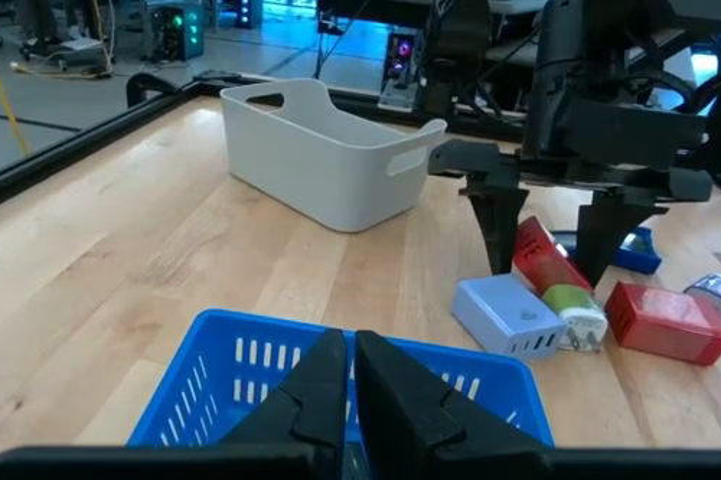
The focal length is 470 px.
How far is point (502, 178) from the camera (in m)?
0.313
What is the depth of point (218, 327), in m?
0.230
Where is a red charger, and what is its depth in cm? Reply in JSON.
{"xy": [665, 323], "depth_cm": 30.4}
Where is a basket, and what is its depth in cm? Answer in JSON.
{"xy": [328, 160], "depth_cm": 38.0}
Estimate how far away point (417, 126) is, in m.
0.707
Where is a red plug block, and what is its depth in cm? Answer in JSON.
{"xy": [542, 264], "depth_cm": 33.9}
